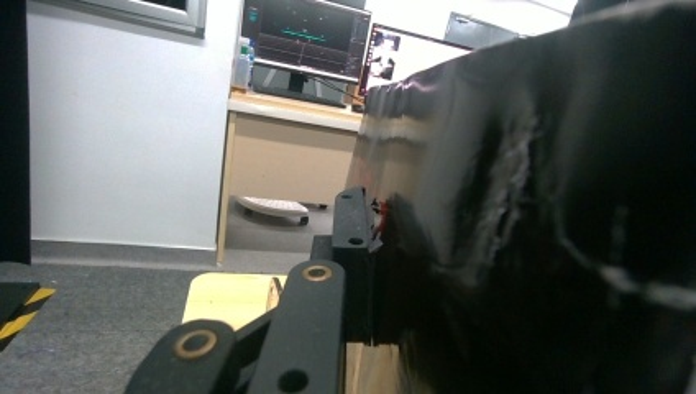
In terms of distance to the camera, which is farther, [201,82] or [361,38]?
[361,38]

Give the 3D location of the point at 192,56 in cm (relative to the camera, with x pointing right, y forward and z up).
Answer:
(-54.3, 124.5, 49.3)

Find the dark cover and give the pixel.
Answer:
(534, 222)

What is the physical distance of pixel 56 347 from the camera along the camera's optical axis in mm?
986

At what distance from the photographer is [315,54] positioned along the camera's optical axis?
1.705m

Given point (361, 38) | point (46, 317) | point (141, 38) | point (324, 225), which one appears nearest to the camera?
point (46, 317)

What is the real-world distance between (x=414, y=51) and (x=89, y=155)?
4.935ft

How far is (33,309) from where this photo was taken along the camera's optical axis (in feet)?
3.588

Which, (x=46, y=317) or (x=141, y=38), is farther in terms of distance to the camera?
(x=141, y=38)

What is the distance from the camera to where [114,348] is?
3.342 ft

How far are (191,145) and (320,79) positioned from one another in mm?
737

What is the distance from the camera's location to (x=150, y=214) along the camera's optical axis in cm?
139.5

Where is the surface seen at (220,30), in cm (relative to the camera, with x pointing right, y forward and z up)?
(-44.3, 124.0, 58.3)

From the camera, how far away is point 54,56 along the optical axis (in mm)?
1150

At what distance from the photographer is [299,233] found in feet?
6.406

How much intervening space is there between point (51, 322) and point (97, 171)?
52.8 centimetres

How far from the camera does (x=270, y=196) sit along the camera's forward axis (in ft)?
4.949

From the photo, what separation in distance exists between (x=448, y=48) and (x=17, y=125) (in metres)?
1.800
